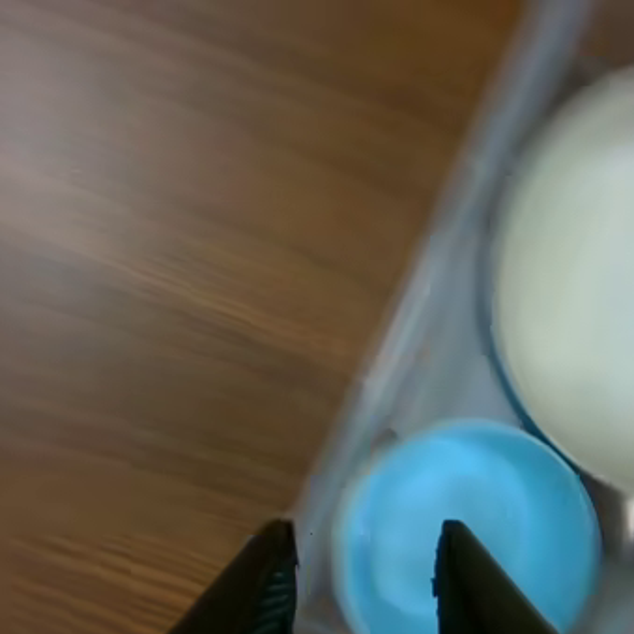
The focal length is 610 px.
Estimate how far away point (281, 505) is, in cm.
32.7
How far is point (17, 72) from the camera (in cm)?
30.9
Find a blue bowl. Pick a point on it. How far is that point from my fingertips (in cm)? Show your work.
Where the fingertips would meet: pixel (364, 549), depth ~ 9.5 cm
Blue bowl: pixel (472, 472), depth ~ 31.8 cm
Forward = object depth - fingertip depth = 31.8 - 9.5 = 22.3 cm
Right of the fingertips ~ 5.4 cm
Down from the fingertips ~ 3.8 cm
Total distance = sqrt(forward**2 + right**2 + down**2) = sqrt(22.3**2 + 5.4**2 + 3.8**2) = 23.3 cm
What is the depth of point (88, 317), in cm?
31.3
